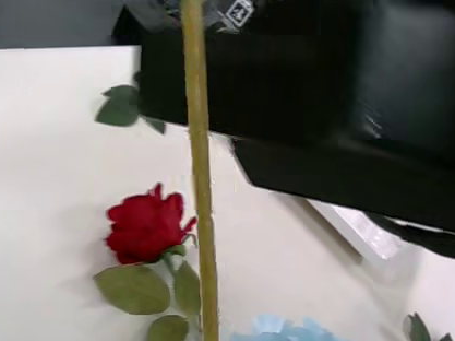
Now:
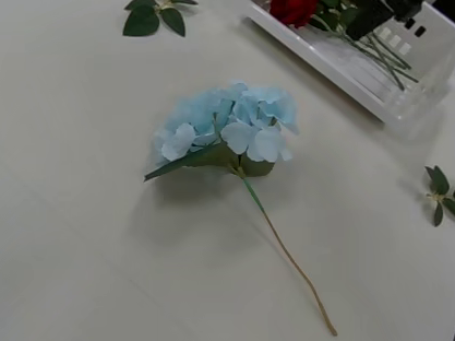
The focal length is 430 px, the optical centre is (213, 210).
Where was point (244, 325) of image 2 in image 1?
out of view
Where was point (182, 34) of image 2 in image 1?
[160, 131]
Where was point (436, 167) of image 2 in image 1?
[416, 314]
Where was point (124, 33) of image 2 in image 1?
[96, 118]
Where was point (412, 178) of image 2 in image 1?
[393, 325]
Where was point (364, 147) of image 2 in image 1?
[344, 282]
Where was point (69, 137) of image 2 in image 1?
out of view
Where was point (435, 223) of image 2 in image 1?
out of view
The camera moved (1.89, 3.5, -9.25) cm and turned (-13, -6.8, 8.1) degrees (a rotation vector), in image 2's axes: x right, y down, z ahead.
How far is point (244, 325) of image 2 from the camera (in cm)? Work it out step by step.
In image 1: out of view, so can't triangulate
Depth ≈ 43.1 cm
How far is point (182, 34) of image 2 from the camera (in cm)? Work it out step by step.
In image 1: (160, 131)
Lens distortion: small
With the camera's turn undone = (160, 131) rotated by (13, 6.8, -8.1) degrees = (191, 31)
Shift in x = 191 - 182 = 9 px, too small to triangulate
Depth ≈ 64.9 cm
